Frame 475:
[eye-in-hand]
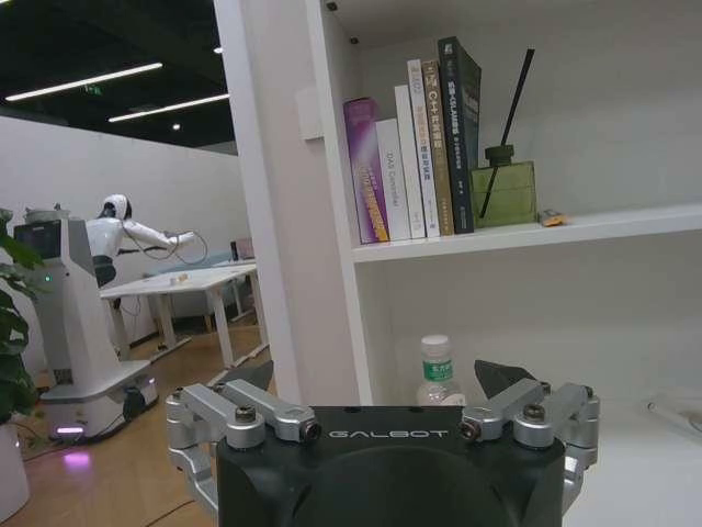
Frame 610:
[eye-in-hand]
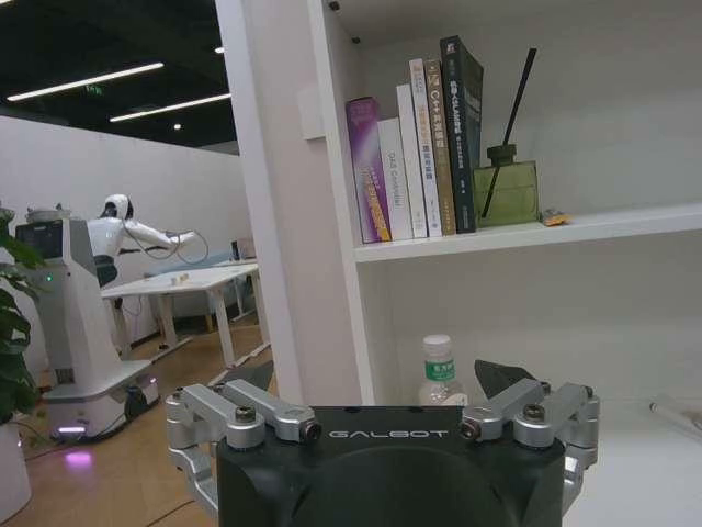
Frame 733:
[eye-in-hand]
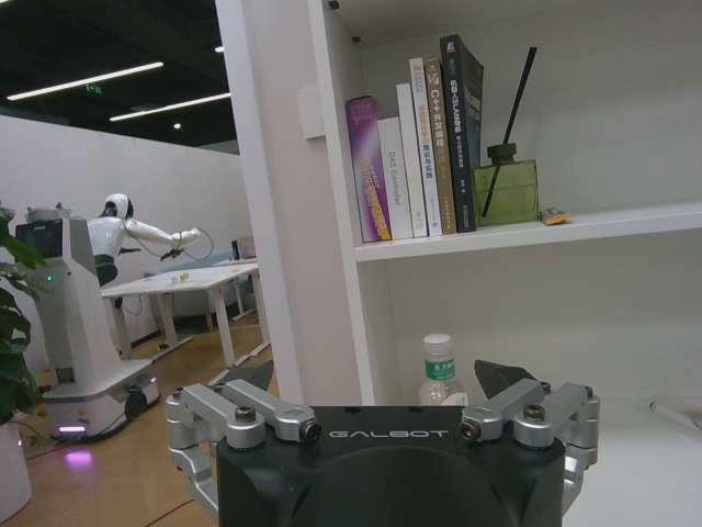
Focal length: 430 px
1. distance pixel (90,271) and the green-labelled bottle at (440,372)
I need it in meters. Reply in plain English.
The actual distance between pixel (90,271) and the green-labelled bottle at (440,372) is close to 2.55 metres.
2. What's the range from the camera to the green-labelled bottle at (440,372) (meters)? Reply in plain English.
Along the camera's viewing axis, the green-labelled bottle at (440,372) is 0.61 metres out.
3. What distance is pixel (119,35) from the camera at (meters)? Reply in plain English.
The range from the camera to pixel (119,35) is 5.37 metres.
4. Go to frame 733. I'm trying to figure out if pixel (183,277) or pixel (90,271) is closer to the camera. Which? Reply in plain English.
Between pixel (183,277) and pixel (90,271), the one closer to the camera is pixel (90,271).
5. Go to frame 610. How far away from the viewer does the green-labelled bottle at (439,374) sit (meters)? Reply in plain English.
As far as I can tell, the green-labelled bottle at (439,374) is 0.61 metres from the camera.
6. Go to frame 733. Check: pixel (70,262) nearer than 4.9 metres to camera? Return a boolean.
true
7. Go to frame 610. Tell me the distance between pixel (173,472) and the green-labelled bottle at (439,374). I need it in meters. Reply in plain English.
The green-labelled bottle at (439,374) lies at a distance from pixel (173,472) of about 1.90 metres.
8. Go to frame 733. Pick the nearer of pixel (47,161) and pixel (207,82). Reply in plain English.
Of pixel (47,161) and pixel (207,82), the shallower in depth is pixel (47,161).
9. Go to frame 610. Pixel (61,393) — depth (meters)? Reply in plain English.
In camera coordinates, pixel (61,393) has a depth of 2.44 metres.
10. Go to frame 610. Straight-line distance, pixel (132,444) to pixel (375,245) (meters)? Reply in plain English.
As the crow flies, pixel (132,444) to pixel (375,245) is 2.44 metres.
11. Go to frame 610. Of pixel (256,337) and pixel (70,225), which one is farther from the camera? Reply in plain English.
Of pixel (70,225) and pixel (256,337), the one sitting further away is pixel (256,337).
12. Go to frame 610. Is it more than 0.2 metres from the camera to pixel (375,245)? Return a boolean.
true
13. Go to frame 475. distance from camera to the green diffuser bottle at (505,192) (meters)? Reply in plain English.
The green diffuser bottle at (505,192) lies at roughly 0.64 metres from the camera.
